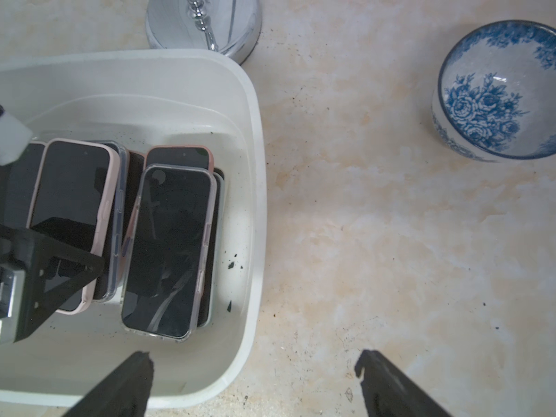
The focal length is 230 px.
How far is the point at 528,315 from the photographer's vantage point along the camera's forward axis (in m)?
0.240

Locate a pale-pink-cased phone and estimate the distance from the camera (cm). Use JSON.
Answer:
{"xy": [71, 202], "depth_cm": 20.3}

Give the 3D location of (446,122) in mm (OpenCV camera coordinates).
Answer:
(141, -68, 217)

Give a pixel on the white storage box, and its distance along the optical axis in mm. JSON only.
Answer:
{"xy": [260, 216], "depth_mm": 175}

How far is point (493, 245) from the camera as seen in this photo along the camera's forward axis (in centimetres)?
25.1

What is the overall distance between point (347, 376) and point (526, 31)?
1.061ft

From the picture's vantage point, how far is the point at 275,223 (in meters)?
0.254

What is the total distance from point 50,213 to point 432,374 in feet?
1.281

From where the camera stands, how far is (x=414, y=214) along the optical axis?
25.7 centimetres

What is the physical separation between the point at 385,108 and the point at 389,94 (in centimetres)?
1.7

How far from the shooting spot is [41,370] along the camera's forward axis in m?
0.174

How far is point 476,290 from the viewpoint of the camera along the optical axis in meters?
0.244

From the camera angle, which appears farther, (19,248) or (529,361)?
(529,361)

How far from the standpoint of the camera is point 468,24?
0.294m

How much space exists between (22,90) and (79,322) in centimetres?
24.2

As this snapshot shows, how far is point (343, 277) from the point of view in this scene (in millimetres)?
245

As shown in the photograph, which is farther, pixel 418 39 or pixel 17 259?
pixel 418 39

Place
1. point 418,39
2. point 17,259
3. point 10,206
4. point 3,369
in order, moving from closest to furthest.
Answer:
1. point 17,259
2. point 3,369
3. point 10,206
4. point 418,39

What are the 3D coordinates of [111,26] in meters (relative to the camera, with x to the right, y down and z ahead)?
(-0.223, -0.226, 0.302)
